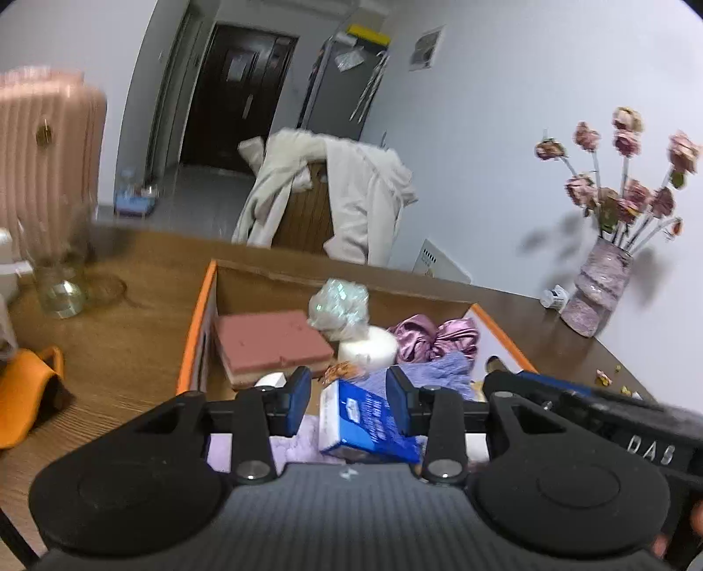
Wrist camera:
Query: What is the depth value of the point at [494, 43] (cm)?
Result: It's 112.2 centimetres away.
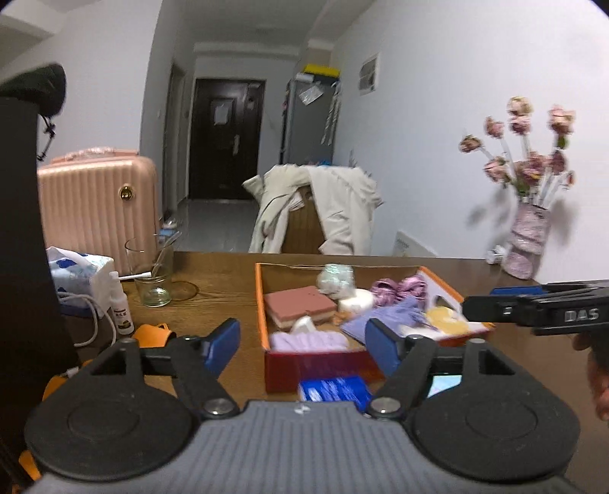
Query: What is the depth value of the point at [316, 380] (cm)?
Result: It's 30.0 centimetres away.
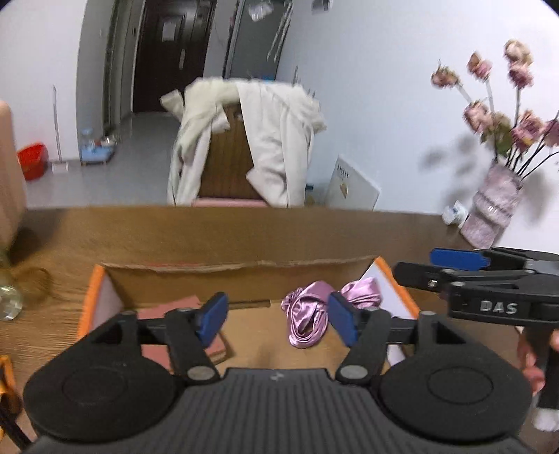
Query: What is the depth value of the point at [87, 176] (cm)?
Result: It's 183.8 centimetres away.
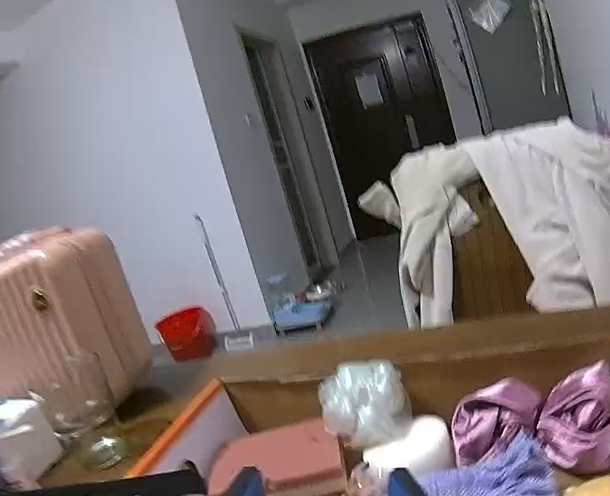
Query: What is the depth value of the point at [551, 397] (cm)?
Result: It's 27.8 centimetres away.
